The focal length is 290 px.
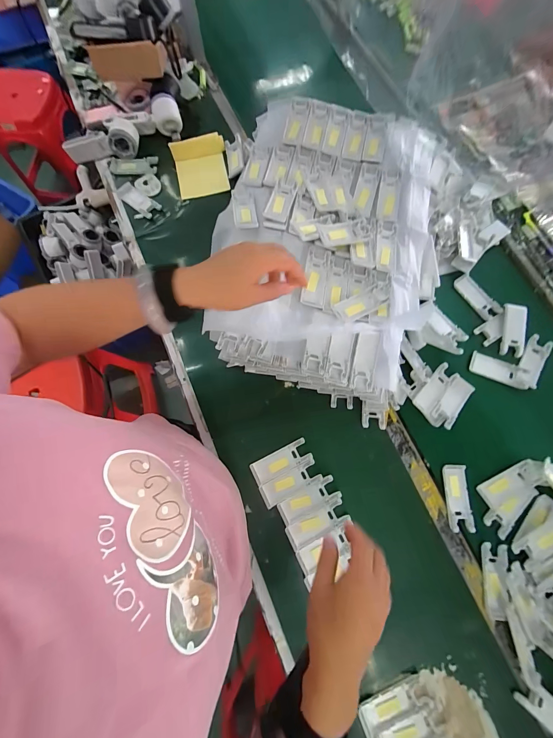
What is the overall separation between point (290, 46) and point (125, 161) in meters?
0.89

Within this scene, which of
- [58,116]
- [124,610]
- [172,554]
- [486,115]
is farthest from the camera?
[58,116]

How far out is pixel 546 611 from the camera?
458 millimetres

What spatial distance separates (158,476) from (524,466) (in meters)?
0.61

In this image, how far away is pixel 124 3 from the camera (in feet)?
2.34

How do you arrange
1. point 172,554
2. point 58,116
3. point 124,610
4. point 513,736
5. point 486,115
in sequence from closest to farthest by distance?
point 124,610
point 172,554
point 513,736
point 486,115
point 58,116

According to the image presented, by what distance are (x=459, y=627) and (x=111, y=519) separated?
1.896 ft

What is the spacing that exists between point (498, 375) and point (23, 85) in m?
2.02

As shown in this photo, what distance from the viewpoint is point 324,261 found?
1.656ft

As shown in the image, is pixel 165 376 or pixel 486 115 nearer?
pixel 486 115

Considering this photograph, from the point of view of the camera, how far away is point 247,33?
3.535 ft

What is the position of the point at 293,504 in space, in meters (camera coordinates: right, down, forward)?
(0.028, 0.232, 0.503)

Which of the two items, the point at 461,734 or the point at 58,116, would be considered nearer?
the point at 461,734

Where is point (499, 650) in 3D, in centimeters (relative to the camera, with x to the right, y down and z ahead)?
(35.0, 44.2, 46.2)

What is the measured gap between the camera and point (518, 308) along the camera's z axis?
60.2 centimetres

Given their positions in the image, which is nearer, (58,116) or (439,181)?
(439,181)

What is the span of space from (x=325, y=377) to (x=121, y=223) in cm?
57.1

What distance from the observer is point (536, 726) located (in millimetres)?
440

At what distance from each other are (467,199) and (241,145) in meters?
0.53

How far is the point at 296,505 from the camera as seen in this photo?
1.649ft

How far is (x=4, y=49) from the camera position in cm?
147.8

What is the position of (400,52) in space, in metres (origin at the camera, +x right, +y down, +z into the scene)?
(0.382, -0.970, 0.903)

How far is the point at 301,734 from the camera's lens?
0.759 feet
